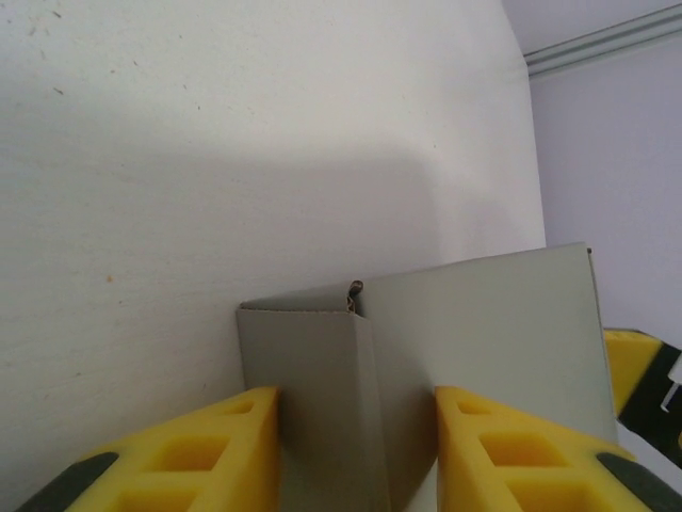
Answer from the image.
- farther from camera (the point at column 645, row 306 vs the point at column 506, row 242): point at column 645, row 306
- farther of the point at column 207, row 392 and the point at column 47, row 283: point at column 207, row 392
- camera depth of the point at column 496, row 180 (cm): 40.4
- the point at column 337, row 319 distance from lens (cm): 7.6
